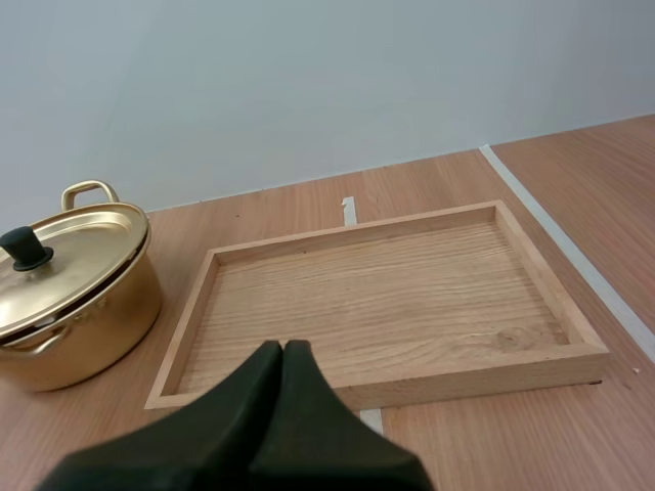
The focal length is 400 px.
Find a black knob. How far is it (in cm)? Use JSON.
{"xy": [23, 247], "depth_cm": 28.6}
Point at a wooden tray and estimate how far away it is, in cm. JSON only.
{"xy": [379, 308], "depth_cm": 28.3}
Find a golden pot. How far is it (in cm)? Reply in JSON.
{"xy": [72, 301], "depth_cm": 24.9}
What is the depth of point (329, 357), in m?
0.26
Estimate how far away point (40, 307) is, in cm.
25.5
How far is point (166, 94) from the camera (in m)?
0.42
